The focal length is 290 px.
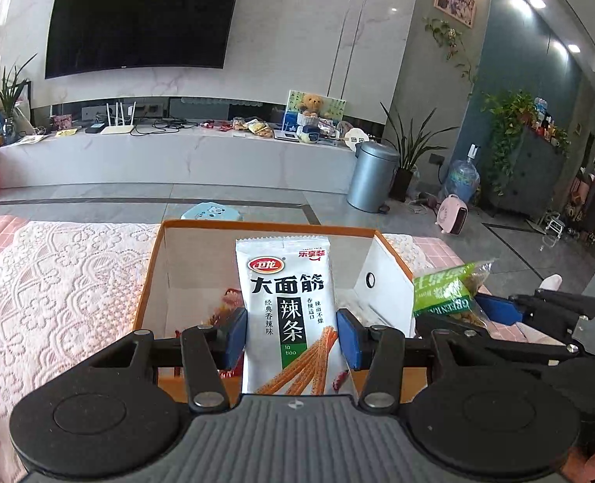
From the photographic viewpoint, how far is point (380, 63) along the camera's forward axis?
1.640 metres

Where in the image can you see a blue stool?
[214,212]

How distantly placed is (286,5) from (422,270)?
1.680 meters

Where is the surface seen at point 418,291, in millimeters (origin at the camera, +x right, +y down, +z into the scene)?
(82, 34, 183)

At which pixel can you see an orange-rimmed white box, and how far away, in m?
(270, 228), 0.360 m

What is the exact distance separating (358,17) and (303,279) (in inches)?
77.58

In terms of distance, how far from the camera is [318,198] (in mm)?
1728

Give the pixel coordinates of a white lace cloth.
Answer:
(60, 282)

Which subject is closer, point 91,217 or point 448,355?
point 448,355

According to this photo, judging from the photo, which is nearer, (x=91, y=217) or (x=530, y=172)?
(x=91, y=217)

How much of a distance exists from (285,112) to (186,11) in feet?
2.954

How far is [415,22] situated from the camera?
4.891 feet

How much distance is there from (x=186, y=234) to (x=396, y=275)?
26.6cm

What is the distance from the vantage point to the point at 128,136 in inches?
52.34

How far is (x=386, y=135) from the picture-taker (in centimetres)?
195.8

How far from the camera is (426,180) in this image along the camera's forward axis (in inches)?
89.80

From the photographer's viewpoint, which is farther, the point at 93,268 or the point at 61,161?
the point at 61,161

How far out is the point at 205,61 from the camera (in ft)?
4.406

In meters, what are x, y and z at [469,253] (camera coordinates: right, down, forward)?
(1.055, 0.070, 1.563)

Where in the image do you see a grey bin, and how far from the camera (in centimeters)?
(371,175), 161.3 centimeters

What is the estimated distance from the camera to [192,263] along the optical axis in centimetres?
36.2

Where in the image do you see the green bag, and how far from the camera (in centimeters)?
(449, 294), 16.4 centimeters

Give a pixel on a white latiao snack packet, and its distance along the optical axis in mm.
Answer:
(287,298), 151 mm
